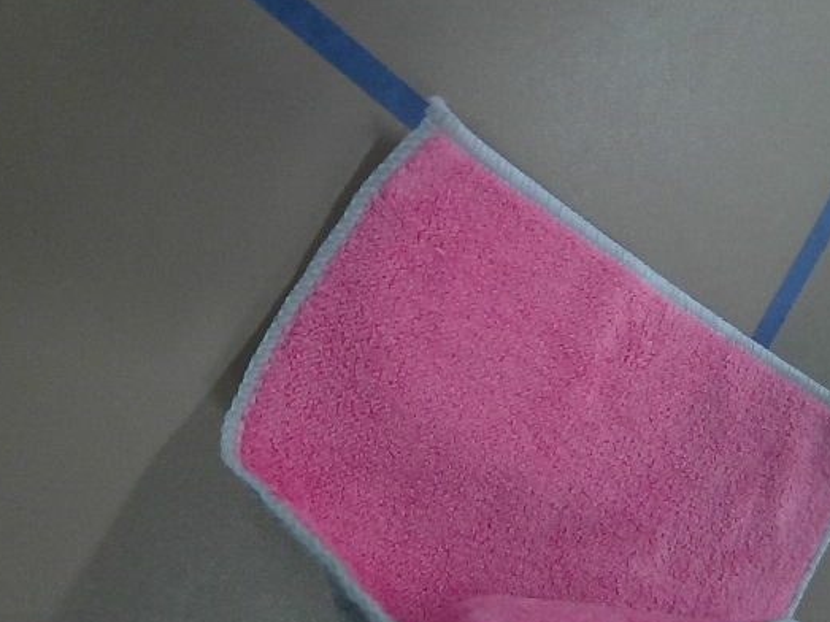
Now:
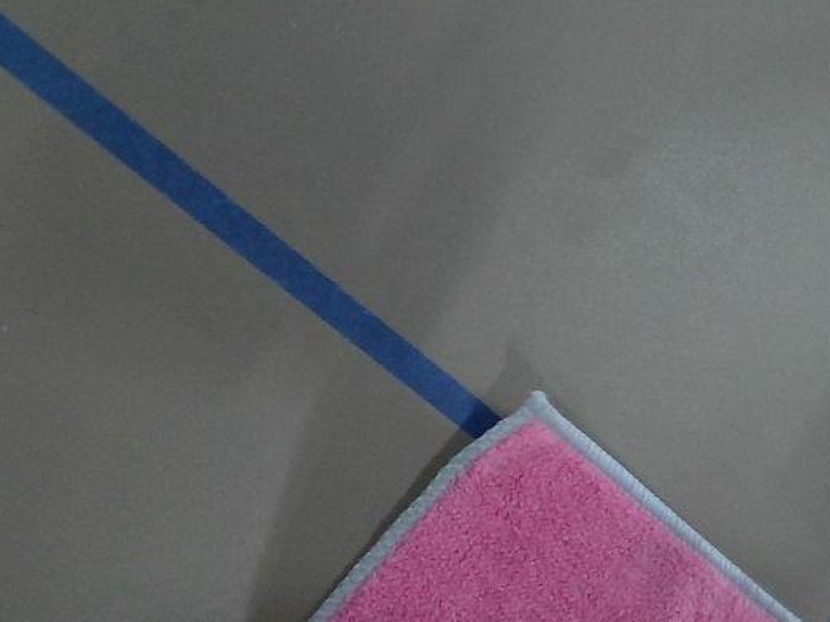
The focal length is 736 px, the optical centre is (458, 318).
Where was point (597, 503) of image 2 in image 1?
[518, 219]
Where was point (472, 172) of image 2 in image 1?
out of view
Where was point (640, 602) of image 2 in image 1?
[572, 313]
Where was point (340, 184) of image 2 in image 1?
out of view
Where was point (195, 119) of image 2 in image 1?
out of view
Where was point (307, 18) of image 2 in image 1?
out of view
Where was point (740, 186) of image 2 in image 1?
out of view
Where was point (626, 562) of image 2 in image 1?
[553, 274]
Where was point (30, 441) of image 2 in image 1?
out of view
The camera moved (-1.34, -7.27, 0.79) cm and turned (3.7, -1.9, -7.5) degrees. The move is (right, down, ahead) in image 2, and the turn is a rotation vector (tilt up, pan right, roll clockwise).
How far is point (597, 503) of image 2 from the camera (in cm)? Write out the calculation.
Match in image 1: (518, 219)
Lens distortion: small
Corrected for the turn = (518, 219) rotated by (-3.7, 1.9, 7.5) degrees = (551, 277)
Parallax in y = 277 - 503 = -226 px
Pixels from centre = 277 - 318 = -41 px
Depth = (focal length · move down - pixels from centre · move ahead) / parallax = (736 · (-7.27) - (-41) · 0.79) / (-226) = (-5350.72 - (-32.39)) / (-226) = -5318.33 / (-226) = 23.5 cm
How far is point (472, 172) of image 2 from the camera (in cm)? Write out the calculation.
Match in image 1: out of view, so can't triangulate
Depth by eye ≈ 21.6 cm
